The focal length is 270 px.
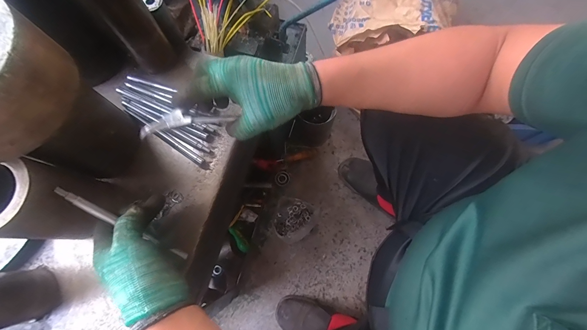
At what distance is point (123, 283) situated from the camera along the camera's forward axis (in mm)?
265

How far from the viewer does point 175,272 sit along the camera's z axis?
29.9 cm

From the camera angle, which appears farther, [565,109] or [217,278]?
[217,278]

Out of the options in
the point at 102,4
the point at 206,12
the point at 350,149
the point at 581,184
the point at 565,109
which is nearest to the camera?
the point at 581,184

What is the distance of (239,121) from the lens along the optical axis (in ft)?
1.04

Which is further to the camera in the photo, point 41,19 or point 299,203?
point 299,203

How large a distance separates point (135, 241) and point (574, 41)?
0.45 m

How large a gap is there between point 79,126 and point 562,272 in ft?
1.58

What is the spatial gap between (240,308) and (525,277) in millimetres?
706

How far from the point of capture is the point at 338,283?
0.77 m

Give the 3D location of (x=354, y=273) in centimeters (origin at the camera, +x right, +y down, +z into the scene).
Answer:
(17.9, 31.6, 77.6)

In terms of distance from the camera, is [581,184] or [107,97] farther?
[107,97]

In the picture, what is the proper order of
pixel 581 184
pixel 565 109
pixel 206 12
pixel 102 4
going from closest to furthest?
1. pixel 581 184
2. pixel 565 109
3. pixel 102 4
4. pixel 206 12

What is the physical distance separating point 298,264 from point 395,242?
42.9cm

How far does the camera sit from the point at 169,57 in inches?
18.31

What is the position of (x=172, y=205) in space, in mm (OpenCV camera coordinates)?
(-181, 60, 398)

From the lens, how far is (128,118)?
415 mm

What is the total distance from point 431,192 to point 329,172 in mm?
449

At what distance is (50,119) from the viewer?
0.26m

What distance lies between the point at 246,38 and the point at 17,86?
437 mm

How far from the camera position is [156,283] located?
27.4cm

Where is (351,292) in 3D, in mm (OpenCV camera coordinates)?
(164, 363, 757)

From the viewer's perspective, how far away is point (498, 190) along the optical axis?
0.935 ft
